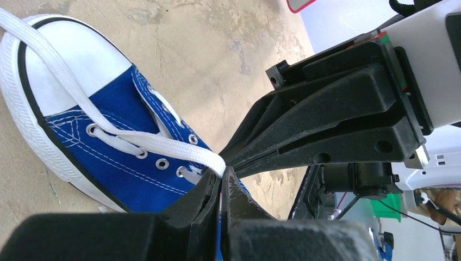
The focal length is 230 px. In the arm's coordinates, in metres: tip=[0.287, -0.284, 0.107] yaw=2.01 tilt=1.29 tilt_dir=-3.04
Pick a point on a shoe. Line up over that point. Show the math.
Shoe: at (104, 130)
Where the gripper would land: (173, 178)
Offset right in the image ≈ -0.054 m
Offset up in the image ≈ 0.026 m
Image right, in the arm's axes = (cos(yaw), sin(yaw)) = (cos(2.01), sin(2.01)) = (-0.425, 0.905)
Image up, in the arm's axes = (-sin(yaw), cos(yaw)) = (-0.905, -0.425)
Move = offset right · image right + offset up · image up = -0.054 · (-0.425, 0.905) + 0.026 · (-0.905, -0.425) = (-0.001, -0.060) m
Goal = tip + move = (0.287, -0.284) + (-0.001, -0.060) = (0.286, -0.344) m
Length of the move = √((-0.001)² + (-0.060)²) = 0.060 m
Lined up already (within 0.02 m)? 0.060 ≥ 0.02, so no
